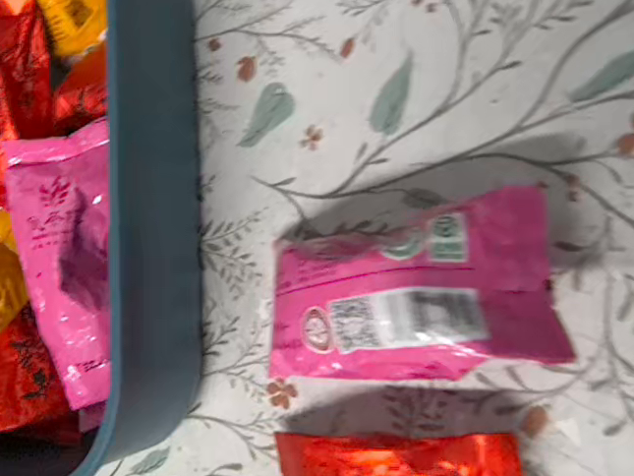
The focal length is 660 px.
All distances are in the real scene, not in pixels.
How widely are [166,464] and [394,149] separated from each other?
0.176m

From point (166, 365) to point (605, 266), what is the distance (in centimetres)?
16.9

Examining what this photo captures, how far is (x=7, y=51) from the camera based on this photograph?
0.308 metres

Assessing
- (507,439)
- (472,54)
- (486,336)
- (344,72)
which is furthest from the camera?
(344,72)

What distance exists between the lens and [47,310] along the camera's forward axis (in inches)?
11.28

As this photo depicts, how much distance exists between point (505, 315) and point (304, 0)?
0.166 meters

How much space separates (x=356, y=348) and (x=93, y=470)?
0.374ft

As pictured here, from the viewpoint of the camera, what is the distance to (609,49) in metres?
0.231

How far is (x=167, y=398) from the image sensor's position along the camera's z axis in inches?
10.78

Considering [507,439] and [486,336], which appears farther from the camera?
[507,439]

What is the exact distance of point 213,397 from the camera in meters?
0.303

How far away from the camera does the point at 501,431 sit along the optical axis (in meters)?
0.238

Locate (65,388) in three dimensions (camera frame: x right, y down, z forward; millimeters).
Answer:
(-128, 71, 324)

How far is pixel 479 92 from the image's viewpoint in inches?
9.93

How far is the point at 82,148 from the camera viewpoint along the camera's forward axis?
0.289 meters

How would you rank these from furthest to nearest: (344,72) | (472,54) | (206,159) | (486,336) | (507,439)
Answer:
(206,159) > (344,72) > (472,54) > (507,439) > (486,336)

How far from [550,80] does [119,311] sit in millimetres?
175

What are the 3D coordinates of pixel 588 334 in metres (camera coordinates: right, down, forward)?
(0.089, 0.030, 0.227)

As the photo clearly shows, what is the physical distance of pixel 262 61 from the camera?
30.5 centimetres

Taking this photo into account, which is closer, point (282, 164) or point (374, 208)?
point (374, 208)

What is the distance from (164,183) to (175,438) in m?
0.116

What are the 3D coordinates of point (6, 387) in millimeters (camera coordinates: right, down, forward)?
(-155, 69, 317)

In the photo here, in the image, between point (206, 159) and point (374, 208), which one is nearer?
point (374, 208)
